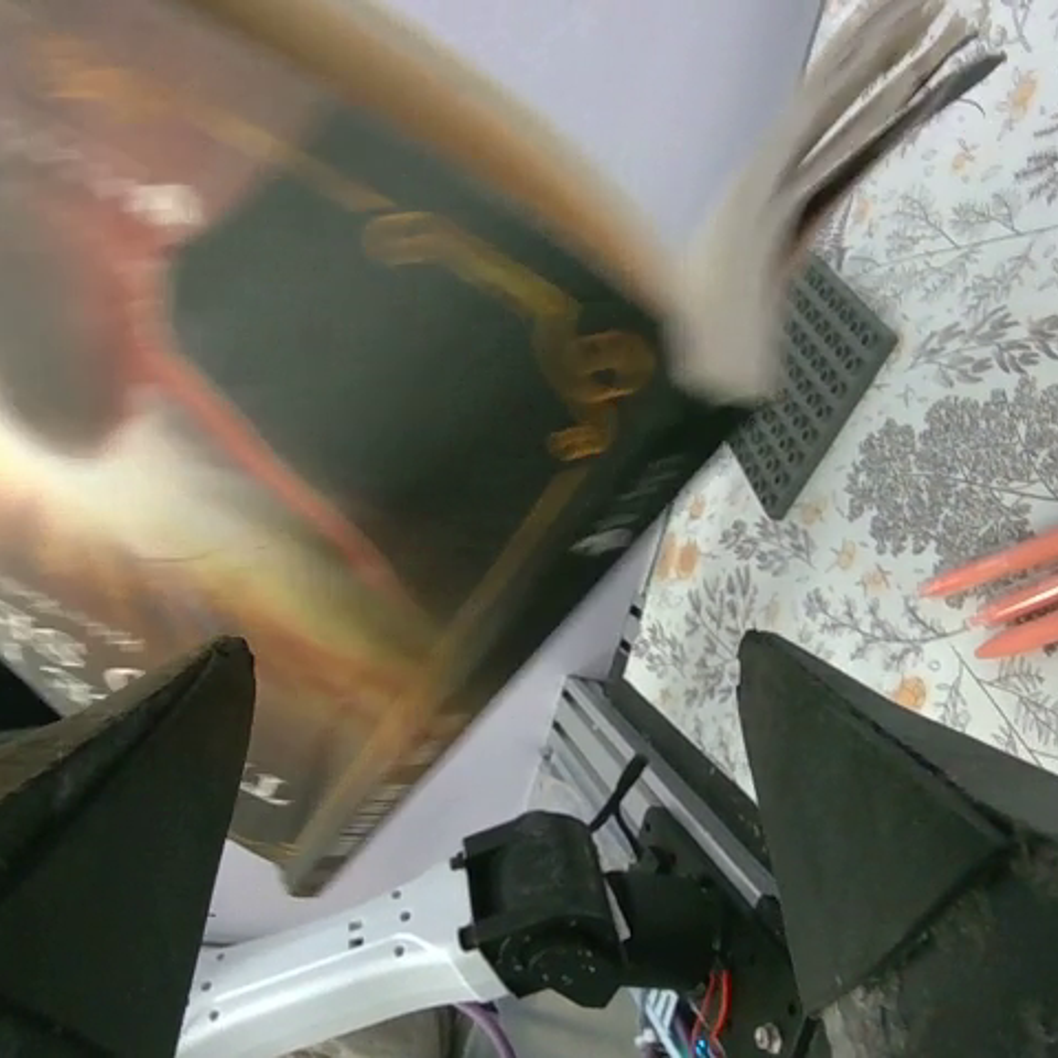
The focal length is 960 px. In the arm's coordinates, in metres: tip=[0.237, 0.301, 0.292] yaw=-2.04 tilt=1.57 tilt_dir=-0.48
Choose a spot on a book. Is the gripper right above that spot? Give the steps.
Book: pixel (181, 307)
Spot straight below the gripper: (493, 656)
Offset right in the image ≈ 0.034 m (as if seen from straight overhead; perspective puts the point's pixel left of the landing spot)
Offset up in the image ≈ 0.019 m
Image right, in the arm's axes = (cos(yaw), sin(yaw)) = (cos(-2.04), sin(-2.04)) = (-0.452, -0.892)
Image up, in the arm's axes = (-sin(yaw), cos(yaw)) = (0.892, -0.452)
Move = offset right * image right + offset up * image up = 0.034 * (-0.452, -0.892) + 0.019 * (0.892, -0.452) = (0.002, -0.039) m
Goal = tip + move = (0.237, 0.301) + (0.002, -0.039) = (0.239, 0.262) m
Length of the move = sqrt(0.002^2 + (-0.039)^2) = 0.039 m
Lined up (within 0.02 m)? 0.039 >= 0.02, so no
